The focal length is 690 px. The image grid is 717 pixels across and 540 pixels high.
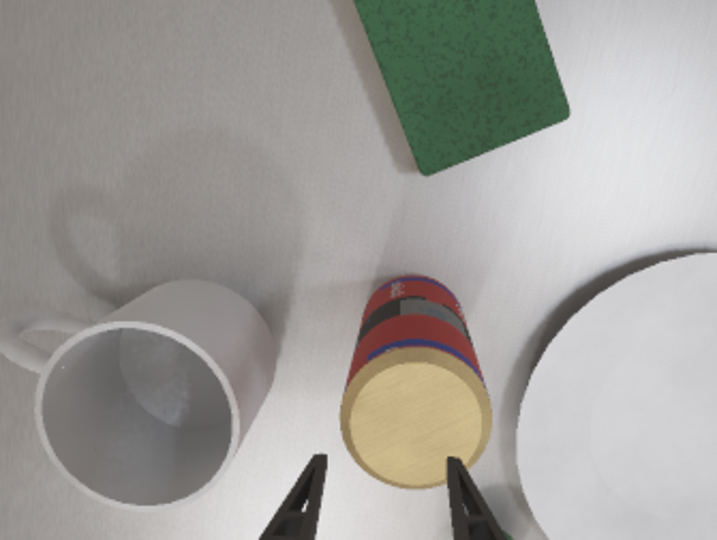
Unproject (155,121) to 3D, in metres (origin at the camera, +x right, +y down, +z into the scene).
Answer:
(-0.099, -0.072, 0.354)

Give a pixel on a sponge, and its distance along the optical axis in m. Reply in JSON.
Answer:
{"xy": [452, 18], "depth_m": 0.307}

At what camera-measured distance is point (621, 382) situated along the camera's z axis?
0.357 metres

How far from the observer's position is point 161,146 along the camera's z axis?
356 mm

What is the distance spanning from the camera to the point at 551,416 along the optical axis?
0.353 metres

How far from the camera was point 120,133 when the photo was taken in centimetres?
35.6

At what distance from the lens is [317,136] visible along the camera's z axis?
34.9 centimetres

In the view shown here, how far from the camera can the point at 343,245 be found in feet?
1.175

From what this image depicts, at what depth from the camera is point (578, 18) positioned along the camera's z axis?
1.083 feet

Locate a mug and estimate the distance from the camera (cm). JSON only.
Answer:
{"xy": [148, 391], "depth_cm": 37.6}

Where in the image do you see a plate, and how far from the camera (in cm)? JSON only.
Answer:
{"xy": [707, 427], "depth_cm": 35.8}

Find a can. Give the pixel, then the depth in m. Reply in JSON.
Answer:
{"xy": [414, 386], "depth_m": 0.229}

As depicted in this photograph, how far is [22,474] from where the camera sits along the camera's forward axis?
1.298 feet
